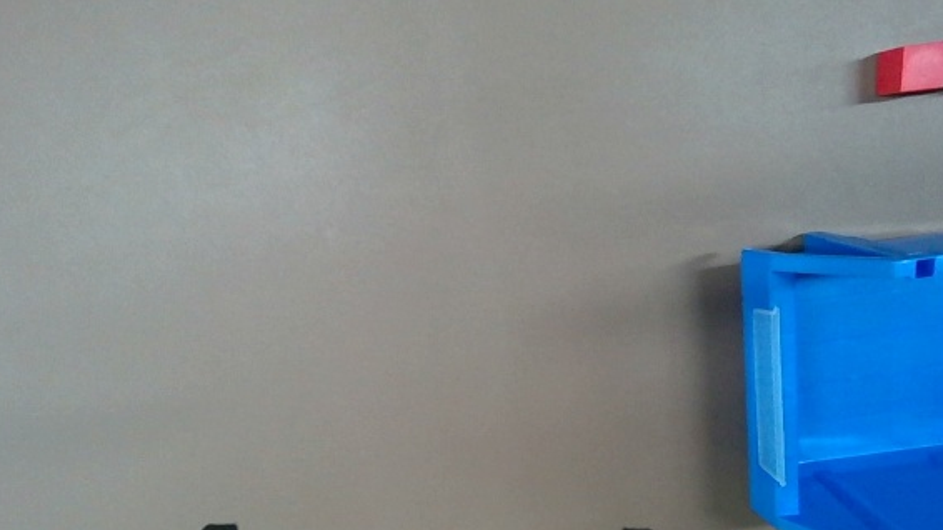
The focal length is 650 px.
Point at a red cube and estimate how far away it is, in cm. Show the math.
Pixel: (907, 69)
Endpoints: (908, 45), (915, 92)
Apparent size = √((915 − 908)² + (92 − 45)²) = 48 px
Physical size ≈ 3.6 cm
Depth = focal length × physical size / apparent size = 650 × 3.6 / 48 = 48.8 cm
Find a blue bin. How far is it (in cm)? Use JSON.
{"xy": [870, 334], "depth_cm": 59.4}
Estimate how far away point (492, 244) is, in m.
0.581
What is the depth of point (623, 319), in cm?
59.3
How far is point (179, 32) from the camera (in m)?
0.547
